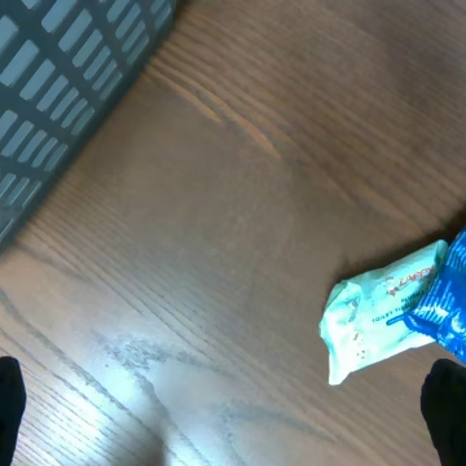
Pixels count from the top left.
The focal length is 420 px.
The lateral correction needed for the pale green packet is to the right.
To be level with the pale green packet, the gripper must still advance 8.1 inches.
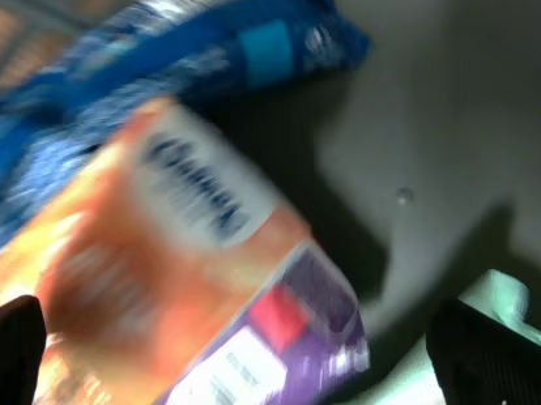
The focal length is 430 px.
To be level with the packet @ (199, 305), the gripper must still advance 0.3 inches.
